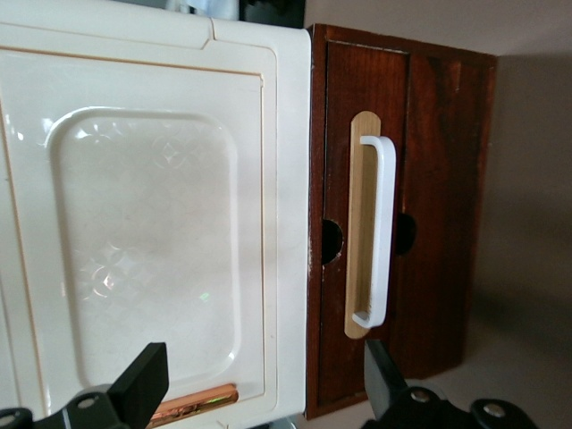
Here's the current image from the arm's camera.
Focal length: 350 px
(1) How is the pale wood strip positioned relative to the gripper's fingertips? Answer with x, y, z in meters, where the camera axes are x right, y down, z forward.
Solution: (0.071, -0.037, 0.142)
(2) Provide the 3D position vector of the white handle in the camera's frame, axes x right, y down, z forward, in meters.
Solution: (0.074, 0.011, 0.278)
